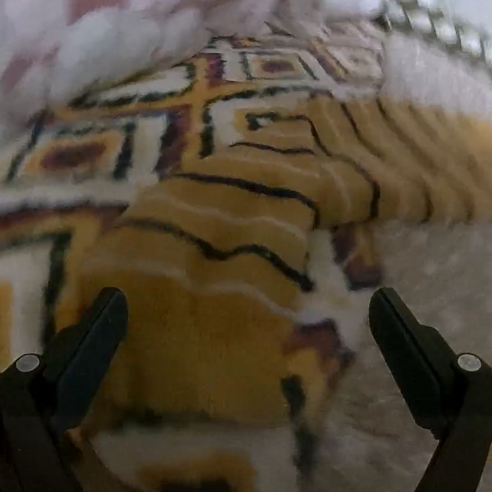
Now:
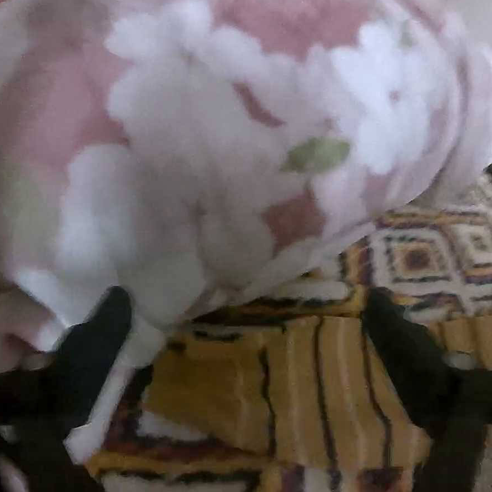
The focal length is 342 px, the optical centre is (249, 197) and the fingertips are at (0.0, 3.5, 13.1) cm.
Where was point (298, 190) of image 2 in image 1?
out of view
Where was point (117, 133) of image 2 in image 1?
out of view
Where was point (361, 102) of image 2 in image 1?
out of view
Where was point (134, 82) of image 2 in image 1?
out of view
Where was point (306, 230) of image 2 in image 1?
[105, 0]
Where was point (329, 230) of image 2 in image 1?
[136, 4]
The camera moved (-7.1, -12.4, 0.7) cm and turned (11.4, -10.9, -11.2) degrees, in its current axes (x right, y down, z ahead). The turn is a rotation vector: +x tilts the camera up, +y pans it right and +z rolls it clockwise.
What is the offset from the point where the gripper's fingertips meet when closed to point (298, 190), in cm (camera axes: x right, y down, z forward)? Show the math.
Match in image 1: out of view, so can't triangulate
Depth ≈ 20.3 cm
Right of the camera = (x − centre x) × depth ÷ focal length = (298 − 249) × 20.3 ÷ 342 = 2.9 cm
Down from the camera = (y − centre y) × depth ÷ focal length = (190 − 197) × 20.3 ÷ 342 = -0.4 cm
From the fingertips = (right, down, depth) − fingertips = (2.9, -0.4, 20.3) − (0.0, 3.5, 13.1) = (2.9, -3.9, 7.2) cm
Is that point where the fingertips would close? no
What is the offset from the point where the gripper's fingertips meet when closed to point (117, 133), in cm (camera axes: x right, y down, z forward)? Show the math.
Match in image 1: out of view, so can't triangulate
Depth ≈ 15.0 cm
Right of the camera ≈ -6.2 cm
Down from the camera ≈ -3.0 cm
From the fingertips = (right, down, depth) − fingertips = (-6.2, -3.0, 15.0) − (0.0, 3.5, 13.1) = (-6.2, -6.5, 1.9) cm
Is that point where the fingertips would close? no
